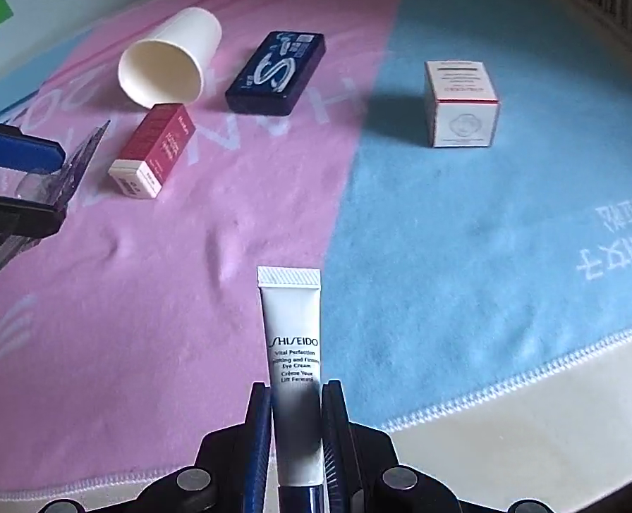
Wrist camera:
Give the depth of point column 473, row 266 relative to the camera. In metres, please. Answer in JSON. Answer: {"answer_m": 0.221}
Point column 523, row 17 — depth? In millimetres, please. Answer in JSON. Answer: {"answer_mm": 345}
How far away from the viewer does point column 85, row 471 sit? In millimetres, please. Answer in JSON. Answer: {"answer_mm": 192}
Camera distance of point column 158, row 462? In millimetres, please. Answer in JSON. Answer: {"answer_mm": 191}
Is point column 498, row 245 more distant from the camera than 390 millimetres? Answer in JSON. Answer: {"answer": false}
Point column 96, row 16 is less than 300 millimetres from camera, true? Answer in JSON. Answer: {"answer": false}
